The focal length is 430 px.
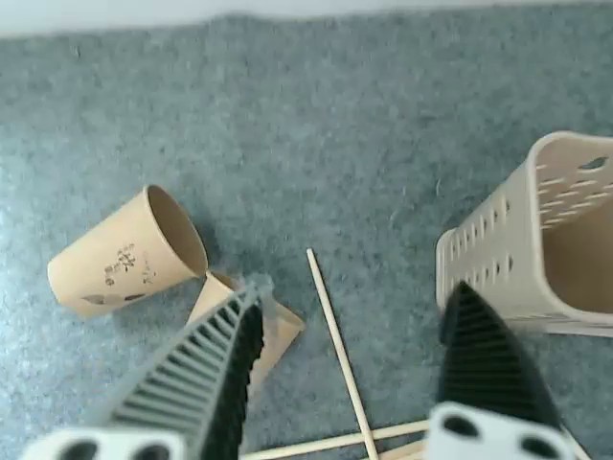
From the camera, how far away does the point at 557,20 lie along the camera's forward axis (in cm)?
35.1

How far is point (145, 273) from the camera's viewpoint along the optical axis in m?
0.280

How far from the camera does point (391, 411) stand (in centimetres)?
30.1

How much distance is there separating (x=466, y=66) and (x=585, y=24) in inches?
4.11

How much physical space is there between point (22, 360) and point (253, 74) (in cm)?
28.7

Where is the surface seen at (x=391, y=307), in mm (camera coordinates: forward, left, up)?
(312, -66, -57)

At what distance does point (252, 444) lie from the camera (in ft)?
0.992

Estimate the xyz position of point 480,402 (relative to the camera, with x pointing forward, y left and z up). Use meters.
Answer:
(0.085, -0.035, -0.034)

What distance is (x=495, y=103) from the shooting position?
0.345 metres

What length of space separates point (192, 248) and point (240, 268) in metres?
0.040

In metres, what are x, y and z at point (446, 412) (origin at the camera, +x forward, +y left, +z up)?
(0.079, -0.027, -0.033)

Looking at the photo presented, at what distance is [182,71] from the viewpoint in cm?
37.8

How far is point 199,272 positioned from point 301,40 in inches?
8.32

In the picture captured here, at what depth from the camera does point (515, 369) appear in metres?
0.092

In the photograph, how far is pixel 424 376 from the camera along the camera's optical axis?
0.304 m

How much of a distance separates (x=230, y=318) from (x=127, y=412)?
0.119 feet

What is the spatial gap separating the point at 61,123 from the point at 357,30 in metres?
0.265

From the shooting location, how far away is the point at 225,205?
34.4 centimetres
